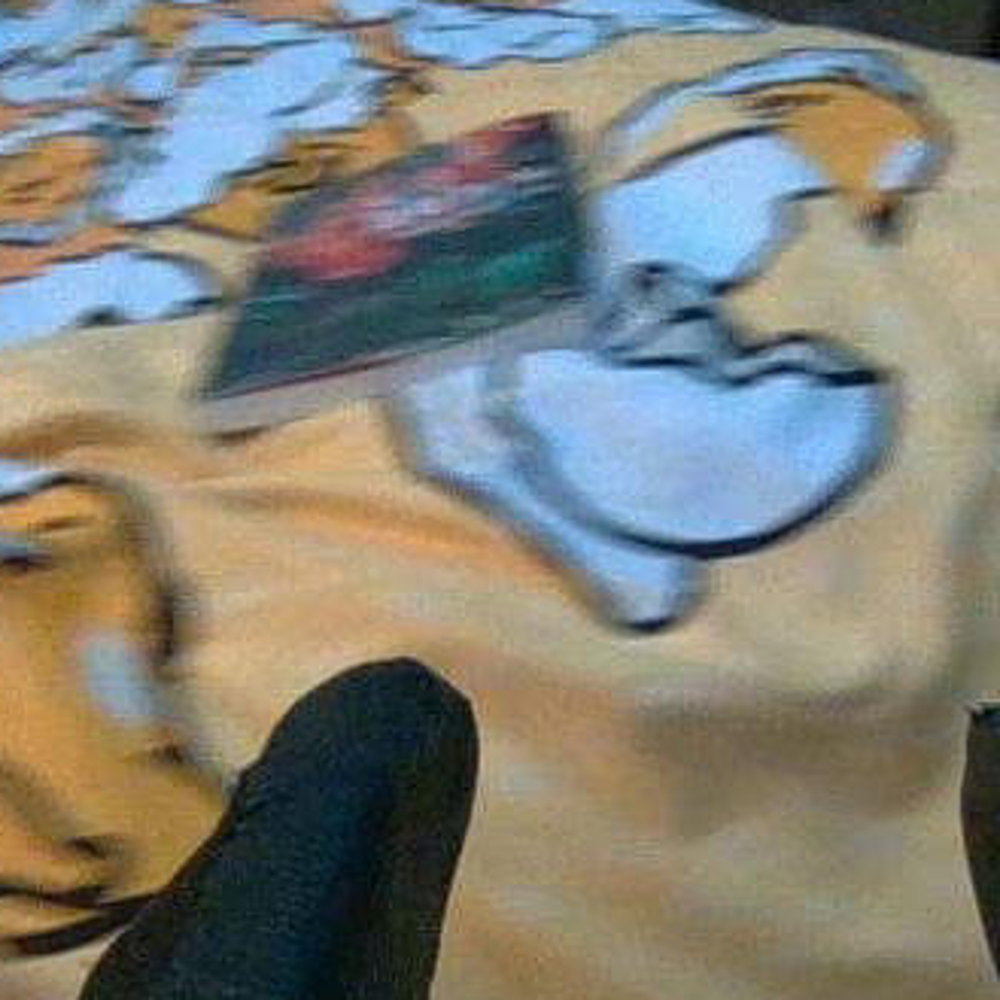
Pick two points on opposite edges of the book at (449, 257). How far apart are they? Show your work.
Physical size ≈ 13.2 cm
Endpoints: (236, 313), (586, 222)
Apparent size = √((586 − 236)² + (313 − 222)²) = 362 px
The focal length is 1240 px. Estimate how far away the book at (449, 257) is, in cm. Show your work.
Depth = focal length × physical size / apparent size = 1240 × 13.2 / 362 = 45.2 cm
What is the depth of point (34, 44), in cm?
84.1
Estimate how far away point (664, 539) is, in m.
0.345
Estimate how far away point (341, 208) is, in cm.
51.0
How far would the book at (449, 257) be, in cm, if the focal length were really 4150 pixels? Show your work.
Depth = focal length × physical size / apparent size = 4150 × 13.2 / 362 = 151.3 cm
